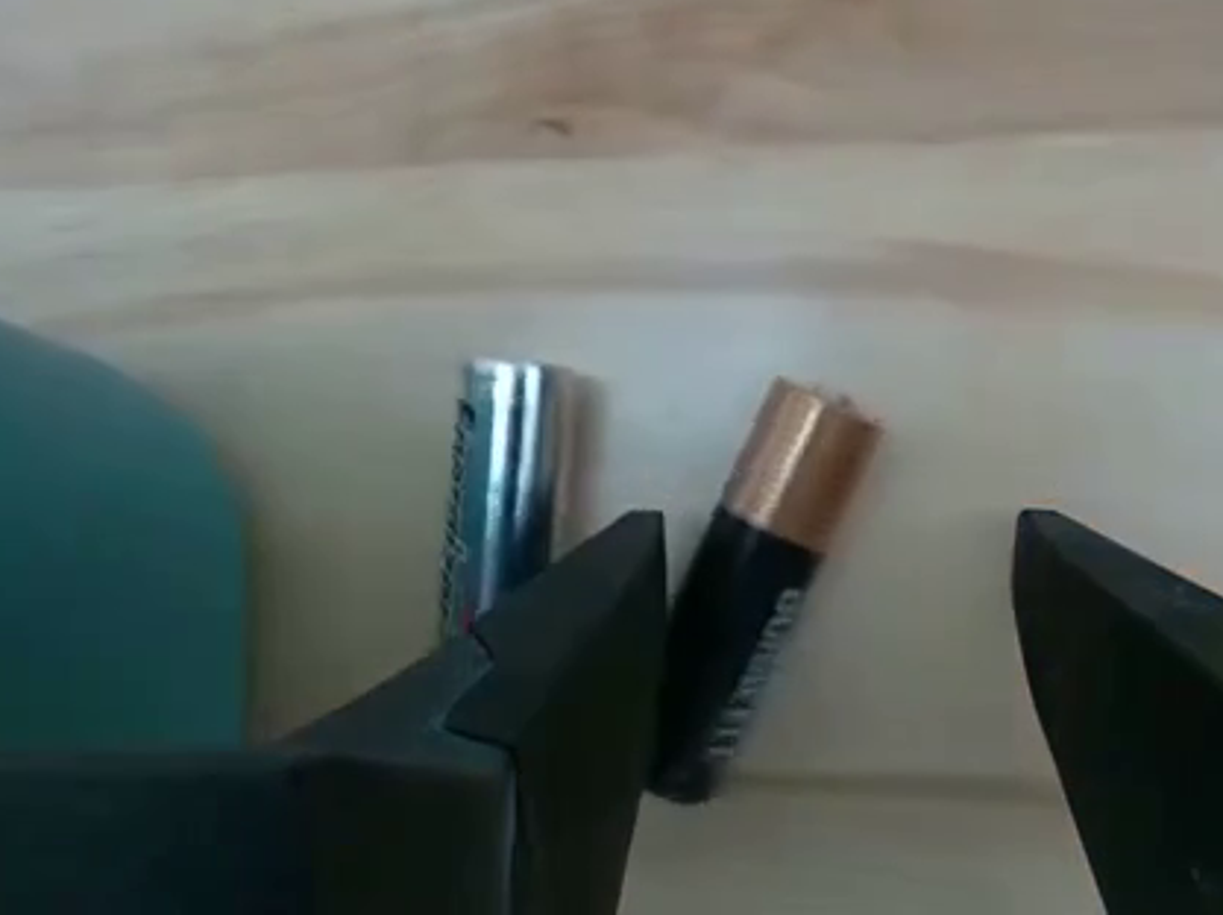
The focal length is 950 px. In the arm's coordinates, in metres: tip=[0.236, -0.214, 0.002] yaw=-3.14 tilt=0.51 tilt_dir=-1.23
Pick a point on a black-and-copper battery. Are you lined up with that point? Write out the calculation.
Black-and-copper battery: pixel (808, 450)
Going straight down, the gripper lands at: (840, 553)
Error right in the picture ≈ -0.003 m
Error up in the picture ≈ 0.012 m
Picture right, in the arm's axes = (cos(yaw), sin(yaw)) = (cos(-3.14), sin(-3.14)) = (-1.000, -0.002)
Picture up, in the arm's axes = (-sin(yaw), cos(yaw)) = (0.002, -1.000)
Move = error right × picture right + error up × picture up = -0.003 × (-1.000, -0.002) + 0.012 × (0.002, -1.000) = (0.003, -0.012) m
Goal = tip + move = (0.236, -0.214) + (0.003, -0.012) = (0.239, -0.226) m
Length of the move = √(0.003² + (-0.012)²) = 0.012 m
Lined up (within 0.02 m)? 0.012 < 0.02, so yes
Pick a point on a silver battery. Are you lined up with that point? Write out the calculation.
Silver battery: pixel (520, 397)
Going straight down, the gripper lands at: (840, 553)
Error right in the picture ≈ -0.037 m
Error up in the picture ≈ 0.019 m
Picture right, in the arm's axes = (cos(yaw), sin(yaw)) = (cos(-3.14), sin(-3.14)) = (-1.000, -0.002)
Picture up, in the arm's axes = (-sin(yaw), cos(yaw)) = (0.002, -1.000)
Move = error right × picture right + error up × picture up = -0.037 × (-1.000, -0.002) + 0.019 × (0.002, -1.000) = (0.037, -0.019) m
Goal = tip + move = (0.236, -0.214) + (0.037, -0.019) = (0.273, -0.233) m
Length of the move = √(0.037² + (-0.019)²) = 0.042 m
Lined up (within 0.02 m)? 0.042 ≥ 0.02, so no
